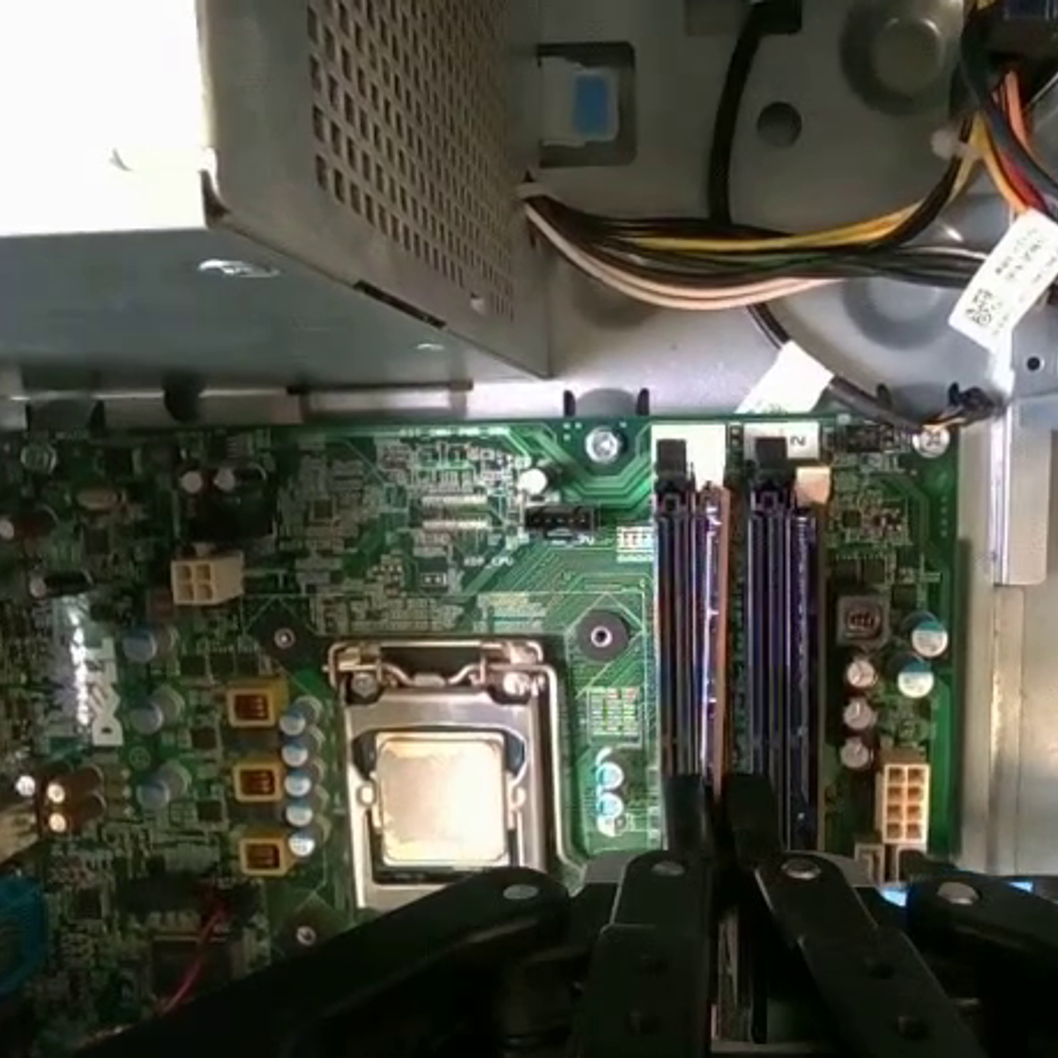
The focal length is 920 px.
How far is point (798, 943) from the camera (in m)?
0.10
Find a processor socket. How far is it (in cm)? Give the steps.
Location: (446, 717)
Opposite edges: (346, 778), (546, 754)
Apparent size = sqrt((546 - 346)**2 + (778 - 754)**2) = 201 px
Physical size ~ 4.7 cm
Distance from the camera = focal length * physical size / apparent size = 920 * 4.7 / 201 = 21.5 cm
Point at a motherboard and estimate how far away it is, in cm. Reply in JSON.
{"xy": [252, 687], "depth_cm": 20.9}
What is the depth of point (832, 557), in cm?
20.6
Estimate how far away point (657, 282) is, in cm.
19.3
